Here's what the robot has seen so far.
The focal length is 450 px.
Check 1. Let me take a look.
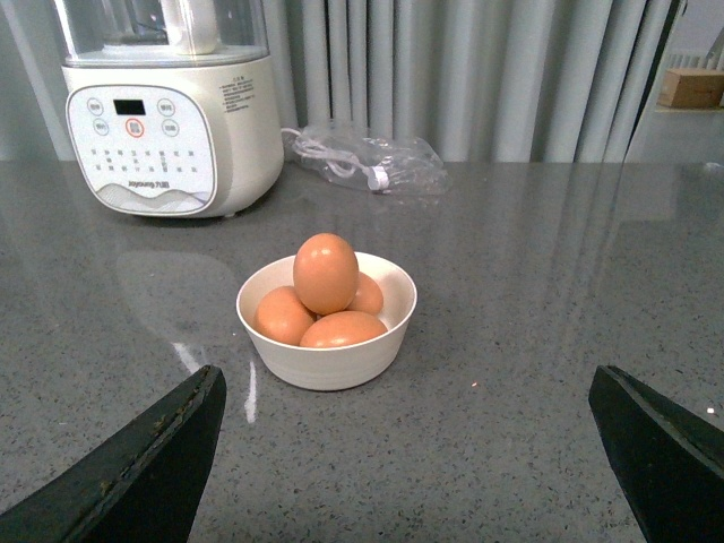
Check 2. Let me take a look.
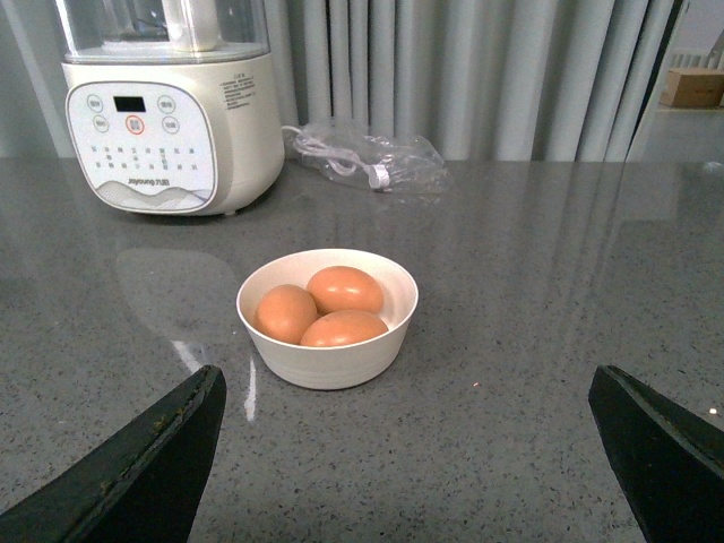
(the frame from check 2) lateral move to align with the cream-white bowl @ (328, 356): left 2.8 centimeters
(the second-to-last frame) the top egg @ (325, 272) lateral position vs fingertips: left 3.1 centimeters
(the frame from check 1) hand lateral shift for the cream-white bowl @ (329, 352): left 2.7 centimeters
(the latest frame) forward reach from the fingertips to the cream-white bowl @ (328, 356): 12.2 centimeters
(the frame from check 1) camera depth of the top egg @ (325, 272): 27.7 centimeters
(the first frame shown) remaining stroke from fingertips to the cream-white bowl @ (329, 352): 12.2 centimeters
